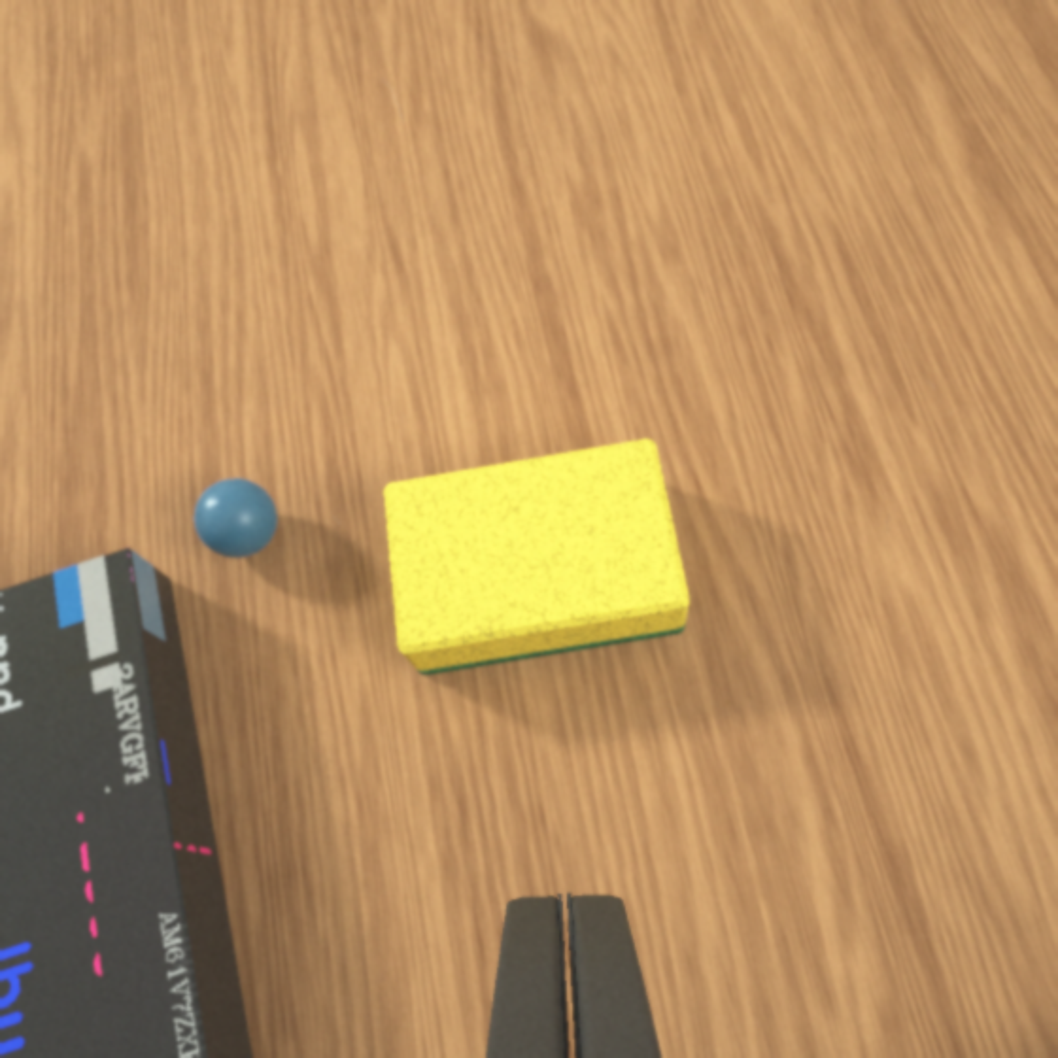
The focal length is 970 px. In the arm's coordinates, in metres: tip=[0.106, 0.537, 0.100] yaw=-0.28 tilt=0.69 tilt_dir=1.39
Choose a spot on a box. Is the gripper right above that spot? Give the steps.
Box: pixel (108, 828)
Going straight down, the gripper lands at: (604, 920)
Offset right in the picture ≈ -0.139 m
Offset up in the picture ≈ 0.028 m
Picture right, in the arm's axes = (cos(yaw), sin(yaw)) = (cos(-0.28), sin(-0.28)) = (0.961, -0.276)
Picture up, in the arm's axes = (-sin(yaw), cos(yaw)) = (0.276, 0.961)
Move = offset right × picture right + offset up × picture up = -0.139 × (0.961, -0.276) + 0.028 × (0.276, 0.961) = (-0.126, 0.065) m
New position = tip + move = (0.106, 0.537) + (-0.126, 0.065) = (-0.020, 0.602) m
Length of the move = √((-0.126)² + 0.065²) = 0.142 m
Lined up (within 0.02 m)? 0.142 ≥ 0.02, so no
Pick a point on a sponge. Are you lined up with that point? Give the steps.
Sponge: pixel (533, 558)
Going straight down, the gripper lands at: (604, 920)
Offset right in the picture ≈ -0.015 m
Offset up in the picture ≈ 0.103 m
Picture right, in the arm's axes = (cos(yaw), sin(yaw)) = (cos(-0.28), sin(-0.28)) = (0.961, -0.276)
Picture up, in the arm's axes = (-sin(yaw), cos(yaw)) = (0.276, 0.961)
Move = offset right × picture right + offset up × picture up = -0.015 × (0.961, -0.276) + 0.103 × (0.276, 0.961) = (0.014, 0.103) m
New position = tip + move = (0.106, 0.537) + (0.014, 0.103) = (0.120, 0.640) m
Length of the move = √(0.014² + 0.103²) = 0.104 m
Lined up (within 0.02 m)? 0.104 ≥ 0.02, so no
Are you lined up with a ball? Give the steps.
Ball: pixel (235, 518)
Going straight down, the gripper lands at: (604, 920)
Offset right in the picture ≈ -0.114 m
Offset up in the picture ≈ 0.125 m
Picture right, in the arm's axes = (cos(yaw), sin(yaw)) = (cos(-0.28), sin(-0.28)) = (0.961, -0.276)
Picture up, in the arm's axes = (-sin(yaw), cos(yaw)) = (0.276, 0.961)
Move = offset right × picture right + offset up × picture up = -0.114 × (0.961, -0.276) + 0.125 × (0.276, 0.961) = (-0.075, 0.152) m
New position = tip + move = (0.106, 0.537) + (-0.075, 0.152) = (0.031, 0.689) m
Length of the move = √((-0.075)² + 0.152²) = 0.169 m
Lined up (within 0.02 m)? 0.169 ≥ 0.02, so no
